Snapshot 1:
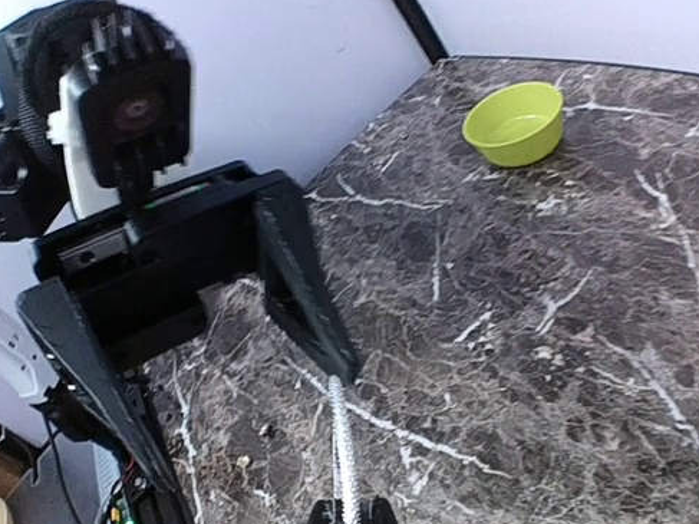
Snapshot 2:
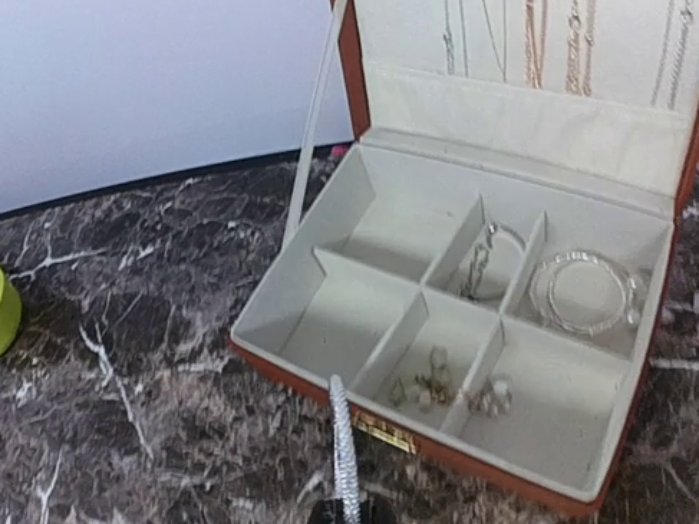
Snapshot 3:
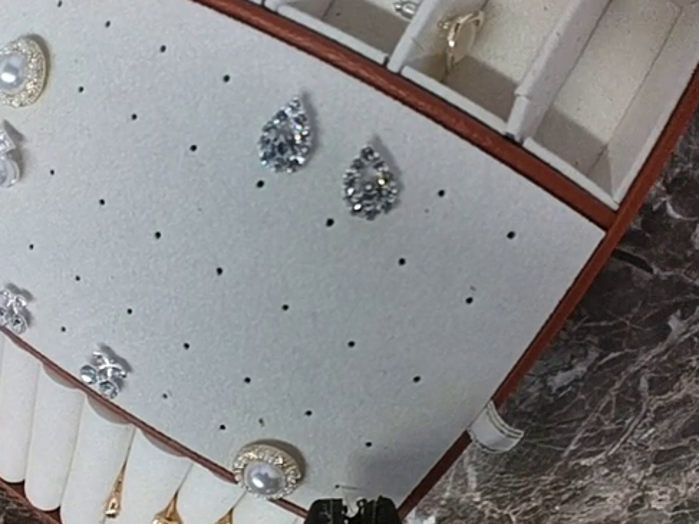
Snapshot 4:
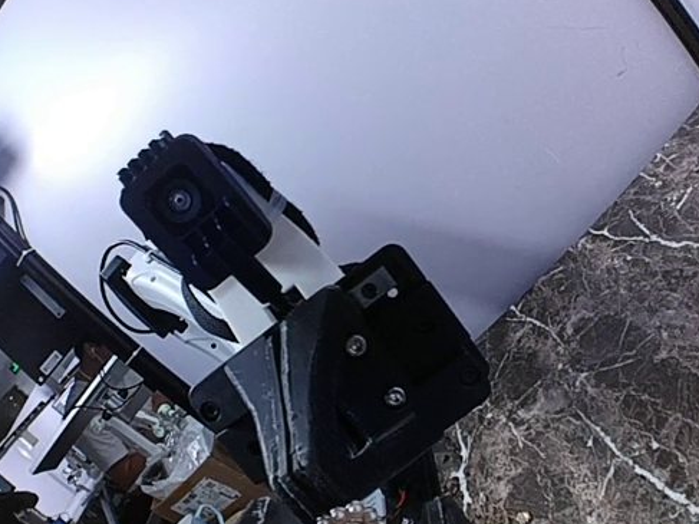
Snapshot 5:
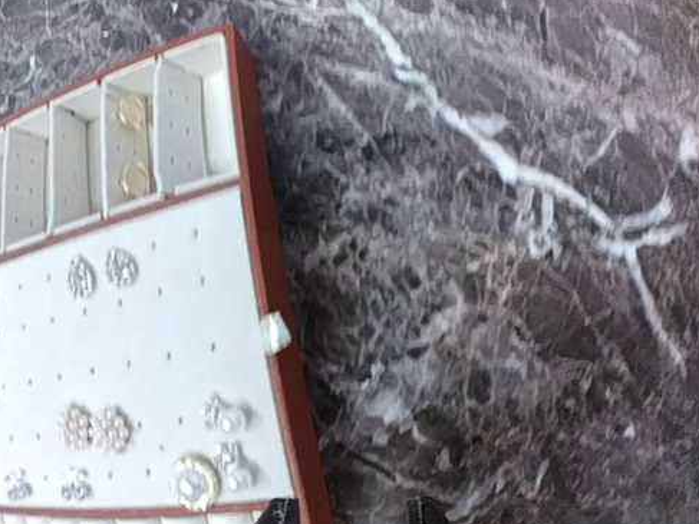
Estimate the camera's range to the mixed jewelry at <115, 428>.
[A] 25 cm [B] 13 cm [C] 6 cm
[B]
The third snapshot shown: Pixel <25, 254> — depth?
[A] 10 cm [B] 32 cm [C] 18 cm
[A]
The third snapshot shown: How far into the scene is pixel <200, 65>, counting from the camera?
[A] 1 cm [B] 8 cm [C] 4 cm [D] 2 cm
[B]
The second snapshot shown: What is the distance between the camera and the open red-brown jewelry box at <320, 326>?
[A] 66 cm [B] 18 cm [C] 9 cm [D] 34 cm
[D]
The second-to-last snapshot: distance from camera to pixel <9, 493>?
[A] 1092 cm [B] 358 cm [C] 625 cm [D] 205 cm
[D]
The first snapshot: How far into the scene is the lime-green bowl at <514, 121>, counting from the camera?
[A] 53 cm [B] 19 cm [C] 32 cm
[A]
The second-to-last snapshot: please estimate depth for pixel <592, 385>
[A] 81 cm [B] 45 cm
[B]
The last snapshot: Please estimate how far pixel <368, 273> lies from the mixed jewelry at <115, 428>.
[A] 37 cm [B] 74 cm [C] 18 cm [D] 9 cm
[D]
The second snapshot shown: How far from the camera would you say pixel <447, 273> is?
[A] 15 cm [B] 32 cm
[B]
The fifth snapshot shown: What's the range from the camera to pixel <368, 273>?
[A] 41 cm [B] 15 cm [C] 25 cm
[B]
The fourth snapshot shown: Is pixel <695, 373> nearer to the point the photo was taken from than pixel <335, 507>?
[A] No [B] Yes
[A]
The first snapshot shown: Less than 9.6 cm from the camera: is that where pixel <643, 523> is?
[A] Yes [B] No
[B]
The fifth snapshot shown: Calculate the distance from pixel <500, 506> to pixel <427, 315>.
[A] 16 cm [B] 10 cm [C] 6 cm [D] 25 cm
[C]
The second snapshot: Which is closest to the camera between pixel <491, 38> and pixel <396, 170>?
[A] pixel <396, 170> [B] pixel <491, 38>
[B]
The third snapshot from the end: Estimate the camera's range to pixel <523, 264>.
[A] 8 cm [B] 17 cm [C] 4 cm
[A]
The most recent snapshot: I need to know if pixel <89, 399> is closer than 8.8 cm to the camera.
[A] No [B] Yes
[A]
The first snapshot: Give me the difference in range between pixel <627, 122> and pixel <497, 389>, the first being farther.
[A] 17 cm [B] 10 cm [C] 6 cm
[B]
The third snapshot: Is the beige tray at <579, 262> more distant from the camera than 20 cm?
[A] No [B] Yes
[A]
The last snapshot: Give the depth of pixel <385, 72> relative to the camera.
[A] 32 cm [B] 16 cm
[B]
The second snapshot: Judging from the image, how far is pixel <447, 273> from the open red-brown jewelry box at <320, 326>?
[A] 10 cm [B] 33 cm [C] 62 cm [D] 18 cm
[A]
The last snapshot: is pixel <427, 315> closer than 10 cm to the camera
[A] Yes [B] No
[B]
